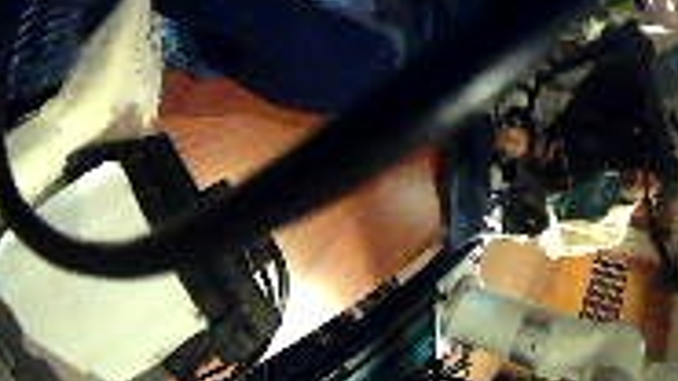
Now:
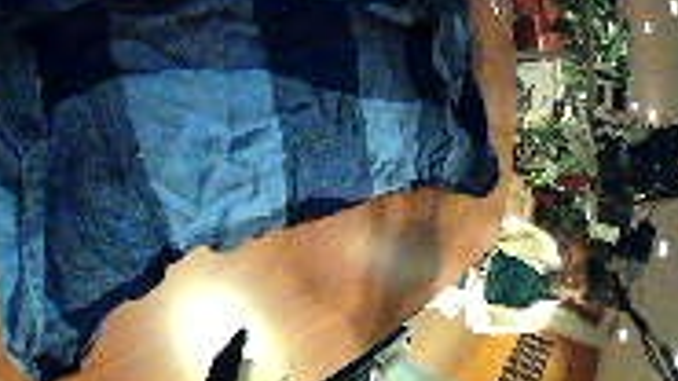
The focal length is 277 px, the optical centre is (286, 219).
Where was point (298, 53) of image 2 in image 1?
out of view
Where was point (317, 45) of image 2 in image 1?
out of view
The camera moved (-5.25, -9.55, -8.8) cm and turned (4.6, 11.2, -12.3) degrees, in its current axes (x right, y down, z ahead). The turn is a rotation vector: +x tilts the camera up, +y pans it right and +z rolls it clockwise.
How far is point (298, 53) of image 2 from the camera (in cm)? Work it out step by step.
Match in image 1: out of view, so can't triangulate
Estimated depth ~ 15.4 cm
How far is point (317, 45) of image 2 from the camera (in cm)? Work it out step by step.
Match in image 1: out of view, so can't triangulate
Estimated depth ~ 16.0 cm
